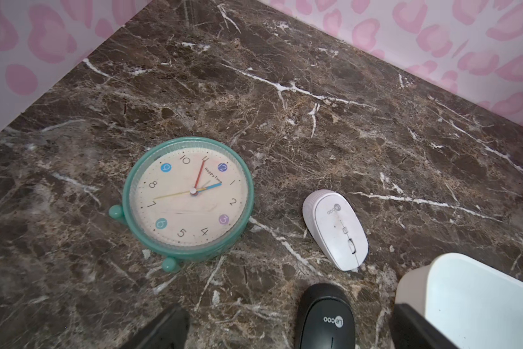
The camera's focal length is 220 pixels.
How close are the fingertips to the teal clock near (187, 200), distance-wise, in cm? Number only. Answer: 16.9
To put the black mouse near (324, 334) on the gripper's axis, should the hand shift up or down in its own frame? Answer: down
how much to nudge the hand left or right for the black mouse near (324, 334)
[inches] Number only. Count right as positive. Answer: 1.3
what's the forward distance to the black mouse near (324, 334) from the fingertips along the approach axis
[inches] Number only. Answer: 2.5
